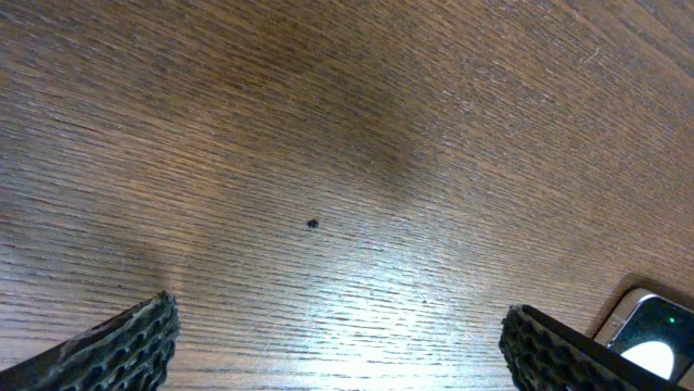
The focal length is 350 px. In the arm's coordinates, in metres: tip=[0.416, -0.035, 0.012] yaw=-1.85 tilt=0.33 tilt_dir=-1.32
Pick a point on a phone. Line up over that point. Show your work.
Phone: pixel (646, 330)
Spot straight below the gripper: (325, 279)
Offset right in the image ≈ 0.156 m
Offset up in the image ≈ -0.049 m
Image right, in the arm's axes = (cos(yaw), sin(yaw)) = (cos(-1.85), sin(-1.85)) = (-0.276, -0.961)
Image up, in the arm's axes = (-sin(yaw), cos(yaw)) = (0.961, -0.276)
Move = offset right * image right + offset up * image up = 0.156 * (-0.276, -0.961) + (-0.049) * (0.961, -0.276) = (-0.090, -0.136) m
Goal = tip + move = (0.416, -0.035) + (-0.090, -0.136) = (0.326, -0.171) m
Distance to move = sqrt((-0.090)^2 + (-0.136)^2) = 0.163 m
Lined up before moving (within 0.02 m)? 0.163 >= 0.02, so no
